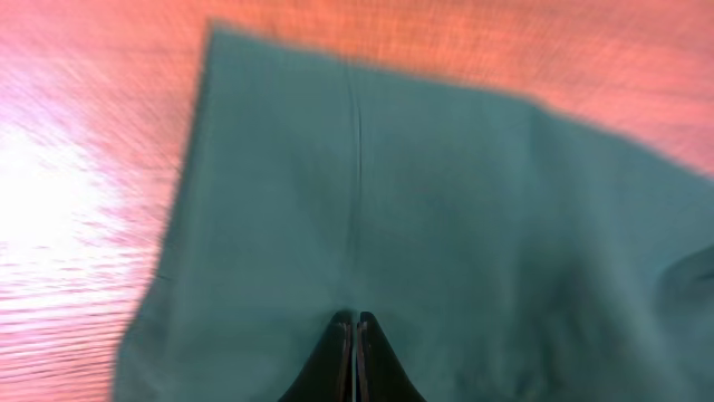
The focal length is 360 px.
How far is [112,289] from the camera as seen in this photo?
0.394ft

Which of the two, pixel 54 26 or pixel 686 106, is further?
pixel 686 106

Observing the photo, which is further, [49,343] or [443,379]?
[443,379]

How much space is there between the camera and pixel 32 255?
0.115 meters

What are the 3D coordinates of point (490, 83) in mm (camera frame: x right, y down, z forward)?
(60, -54, 164)

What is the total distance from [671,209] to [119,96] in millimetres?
252

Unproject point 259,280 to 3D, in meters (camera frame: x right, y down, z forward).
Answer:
(-0.036, 0.029, 0.132)

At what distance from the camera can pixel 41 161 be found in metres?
0.118

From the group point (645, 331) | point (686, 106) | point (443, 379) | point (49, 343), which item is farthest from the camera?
point (686, 106)

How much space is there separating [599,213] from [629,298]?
0.140 ft

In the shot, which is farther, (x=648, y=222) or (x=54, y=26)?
(x=648, y=222)

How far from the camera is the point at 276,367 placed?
0.131 metres

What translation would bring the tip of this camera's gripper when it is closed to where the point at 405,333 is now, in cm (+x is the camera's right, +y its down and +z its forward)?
(2.0, 1.9, 4.9)

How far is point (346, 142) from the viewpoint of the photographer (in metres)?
0.143

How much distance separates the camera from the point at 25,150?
117mm

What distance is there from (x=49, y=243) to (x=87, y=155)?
0.031 metres

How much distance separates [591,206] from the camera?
0.551 ft

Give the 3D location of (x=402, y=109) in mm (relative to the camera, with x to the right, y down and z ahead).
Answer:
(19, -38, 150)

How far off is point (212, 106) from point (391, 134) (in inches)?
2.72

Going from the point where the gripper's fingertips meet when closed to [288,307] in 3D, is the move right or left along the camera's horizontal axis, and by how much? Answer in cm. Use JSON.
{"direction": "left", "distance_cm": 2.5}

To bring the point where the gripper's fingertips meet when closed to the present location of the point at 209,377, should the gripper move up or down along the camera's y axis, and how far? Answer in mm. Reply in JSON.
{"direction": "down", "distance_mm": 28}

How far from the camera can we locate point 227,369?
0.128 metres

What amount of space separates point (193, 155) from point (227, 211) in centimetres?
2.3

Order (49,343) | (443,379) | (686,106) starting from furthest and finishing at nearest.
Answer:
(686,106) > (443,379) > (49,343)

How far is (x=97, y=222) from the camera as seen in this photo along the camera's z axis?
4.75 inches

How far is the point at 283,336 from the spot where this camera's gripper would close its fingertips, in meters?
0.048

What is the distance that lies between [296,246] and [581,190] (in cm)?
13.3
